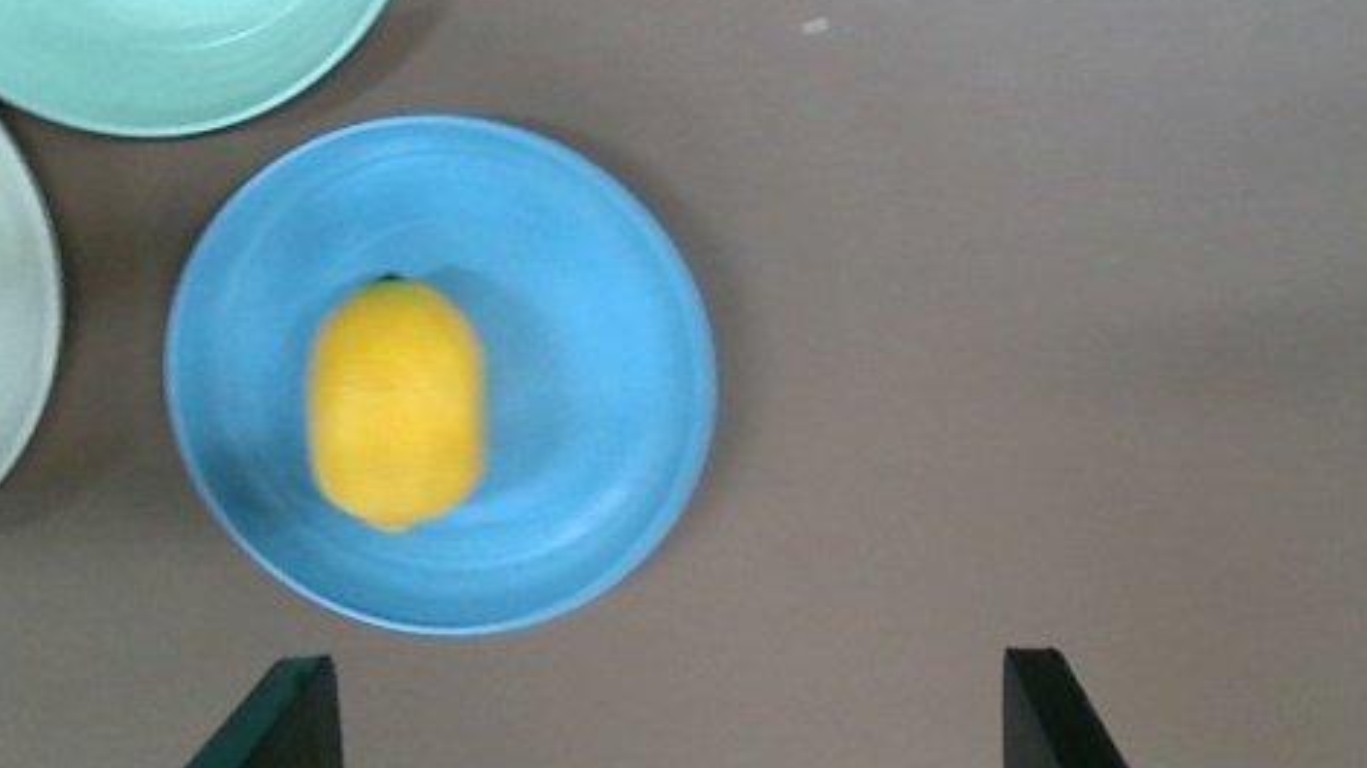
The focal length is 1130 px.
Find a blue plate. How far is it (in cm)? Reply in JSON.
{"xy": [580, 301], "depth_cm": 42.0}
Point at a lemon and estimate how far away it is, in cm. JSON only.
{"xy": [399, 368], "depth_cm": 37.3}
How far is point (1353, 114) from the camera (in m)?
0.424
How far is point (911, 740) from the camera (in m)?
0.471
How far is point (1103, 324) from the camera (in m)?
0.438
